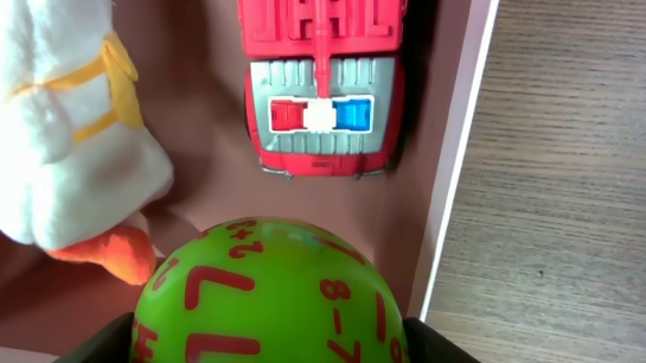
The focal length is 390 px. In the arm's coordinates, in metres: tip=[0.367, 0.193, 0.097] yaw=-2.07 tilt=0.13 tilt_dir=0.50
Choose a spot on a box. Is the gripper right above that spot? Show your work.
Box: at (1, 306)
Spot straight below the gripper: (301, 185)
Gap right in the image: about -0.136 m
Gap up in the image: about -0.048 m
Image right, in the arm's axes = (cos(yaw), sin(yaw)) = (cos(-2.07), sin(-2.07)) = (-0.479, -0.878)
Image up, in the arm's axes = (-sin(yaw), cos(yaw)) = (0.878, -0.479)
Move = gap right * image right + gap up * image up = -0.136 * (-0.479, -0.878) + (-0.048) * (0.878, -0.479) = (0.023, 0.142) m
Target = tip + move = (0.367, 0.193) + (0.023, 0.142) = (0.390, 0.335) m
Length of the move = sqrt(0.023^2 + 0.142^2) = 0.144 m
Lined up (within 0.02 m)? 0.144 >= 0.02, so no
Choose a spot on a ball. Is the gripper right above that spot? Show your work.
Ball: at (268, 329)
Spot straight below the gripper: (301, 185)
Gap right in the image: about 0.001 m
Gap up in the image: about 0.017 m (as if seen from straight overhead; perspective puts the point's pixel below the landing spot)
Image right, in the arm's axes = (cos(yaw), sin(yaw)) = (cos(-2.07), sin(-2.07)) = (-0.479, -0.878)
Image up, in the arm's axes = (-sin(yaw), cos(yaw)) = (0.878, -0.479)
Move = gap right * image right + gap up * image up = 0.001 * (-0.479, -0.878) + 0.017 * (0.878, -0.479) = (0.014, -0.009) m
Target = tip + move = (0.367, 0.193) + (0.014, -0.009) = (0.381, 0.184) m
Length of the move = sqrt(0.014^2 + (-0.009)^2) = 0.017 m
Lined up (within 0.02 m)? 0.017 < 0.02, so yes
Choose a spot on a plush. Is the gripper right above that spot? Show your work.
Plush: at (49, 155)
Spot straight below the gripper: (301, 185)
Gap right in the image: about -0.081 m
Gap up in the image: about 0.031 m
Image right, in the arm's axes = (cos(yaw), sin(yaw)) = (cos(-2.07), sin(-2.07)) = (-0.479, -0.878)
Image up, in the arm's axes = (-sin(yaw), cos(yaw)) = (0.878, -0.479)
Move = gap right * image right + gap up * image up = -0.081 * (-0.479, -0.878) + 0.031 * (0.878, -0.479) = (0.066, 0.056) m
Target = tip + move = (0.367, 0.193) + (0.066, 0.056) = (0.433, 0.249) m
Length of the move = sqrt(0.066^2 + 0.056^2) = 0.087 m
Lined up (within 0.02 m)? 0.087 >= 0.02, so no
